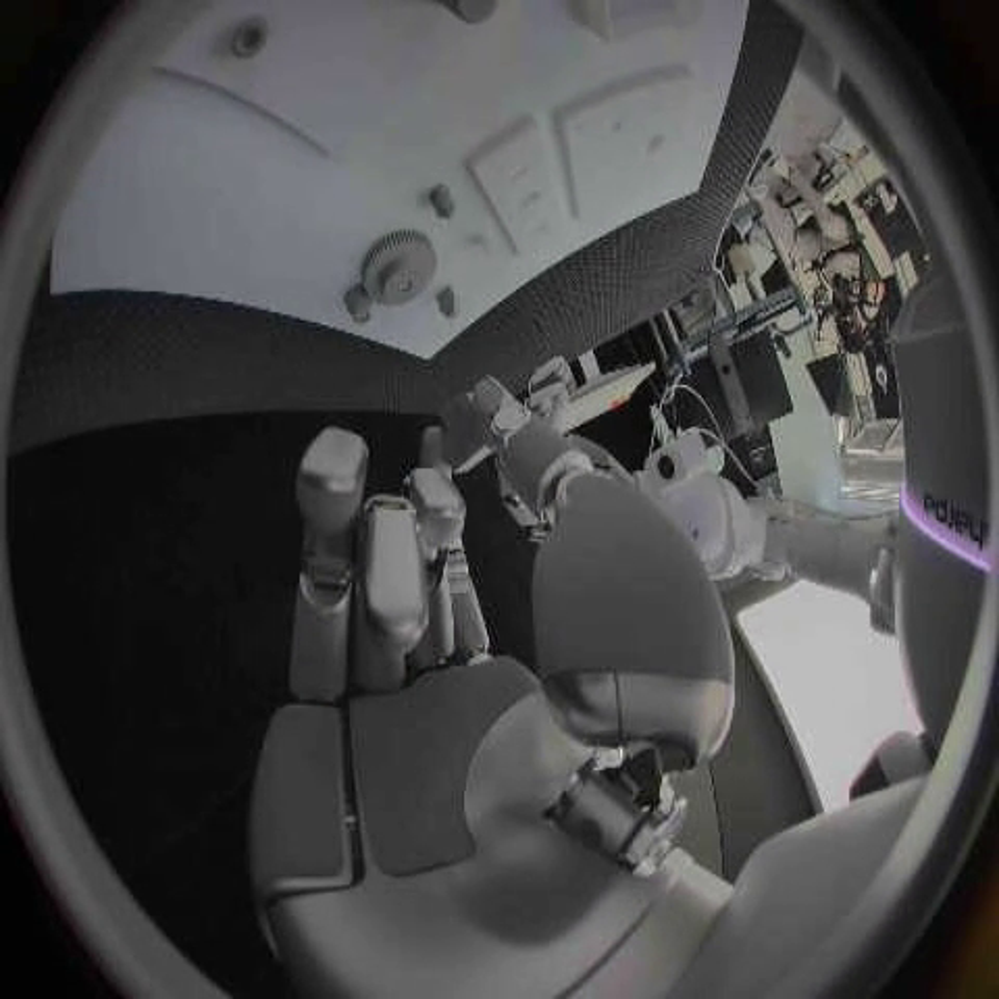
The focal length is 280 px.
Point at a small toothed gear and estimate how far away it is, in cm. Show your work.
Position in the image: (400, 265)
Edges: (399, 232), (399, 302)
Span in the image = 302 - 232 = 70 px
Physical span ≈ 4.6 cm
Depth = focal length × physical span / span in the image = 280 × 4.6 / 70 = 18.4 cm
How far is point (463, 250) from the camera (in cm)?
20.8
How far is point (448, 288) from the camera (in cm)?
24.3
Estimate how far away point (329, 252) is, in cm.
14.5
